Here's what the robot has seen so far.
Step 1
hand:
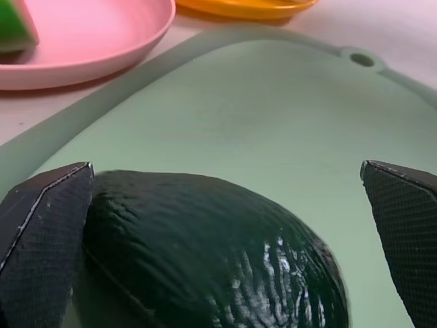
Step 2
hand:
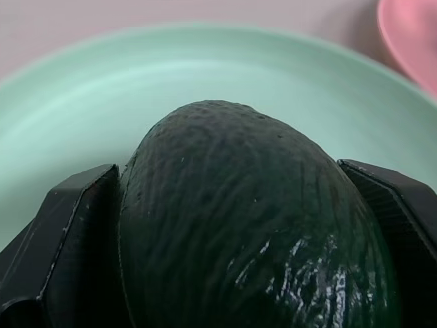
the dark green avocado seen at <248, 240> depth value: 0.062 m
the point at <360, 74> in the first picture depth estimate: 0.288 m
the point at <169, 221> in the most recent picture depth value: 0.066 m
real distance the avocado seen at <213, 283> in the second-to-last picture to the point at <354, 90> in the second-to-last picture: 0.228 m
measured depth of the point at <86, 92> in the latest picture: 0.170 m
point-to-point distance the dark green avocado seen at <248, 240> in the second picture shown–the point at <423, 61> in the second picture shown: 0.180 m
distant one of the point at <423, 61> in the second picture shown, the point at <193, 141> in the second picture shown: the point at <423, 61> in the second picture shown
